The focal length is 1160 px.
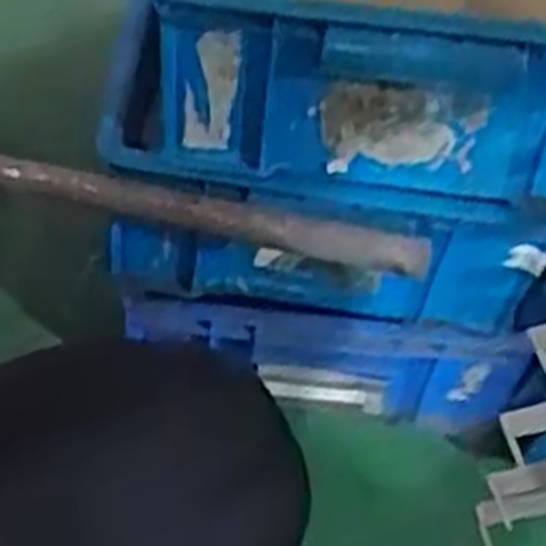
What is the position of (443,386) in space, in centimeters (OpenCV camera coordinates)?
(12.9, 8.7, 89.8)

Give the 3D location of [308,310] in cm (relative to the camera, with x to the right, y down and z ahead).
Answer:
(2.6, 2.7, 84.8)

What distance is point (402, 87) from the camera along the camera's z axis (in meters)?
0.642

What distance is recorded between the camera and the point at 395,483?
35.64 inches

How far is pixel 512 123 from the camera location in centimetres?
65.8

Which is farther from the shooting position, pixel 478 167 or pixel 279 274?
pixel 279 274

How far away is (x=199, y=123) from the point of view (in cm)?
69.7

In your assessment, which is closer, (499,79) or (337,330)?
(499,79)

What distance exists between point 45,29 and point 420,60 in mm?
722

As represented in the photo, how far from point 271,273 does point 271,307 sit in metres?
0.042

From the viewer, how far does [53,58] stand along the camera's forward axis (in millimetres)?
1225

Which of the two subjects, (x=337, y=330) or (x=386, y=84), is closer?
(x=386, y=84)

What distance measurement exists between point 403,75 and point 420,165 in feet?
0.285

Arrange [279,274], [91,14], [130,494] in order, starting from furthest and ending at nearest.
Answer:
1. [91,14]
2. [279,274]
3. [130,494]

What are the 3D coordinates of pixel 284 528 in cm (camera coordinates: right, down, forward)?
(0.4, 8.3, 38.3)

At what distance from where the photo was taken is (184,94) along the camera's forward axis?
0.679 meters

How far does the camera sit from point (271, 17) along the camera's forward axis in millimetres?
601

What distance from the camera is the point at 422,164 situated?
0.705 m

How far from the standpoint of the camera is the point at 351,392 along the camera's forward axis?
0.933 metres

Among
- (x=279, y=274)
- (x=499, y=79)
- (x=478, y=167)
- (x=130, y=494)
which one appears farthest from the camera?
(x=279, y=274)

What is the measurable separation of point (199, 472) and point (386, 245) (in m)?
0.311

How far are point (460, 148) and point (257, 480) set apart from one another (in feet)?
1.214

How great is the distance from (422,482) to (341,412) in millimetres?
99
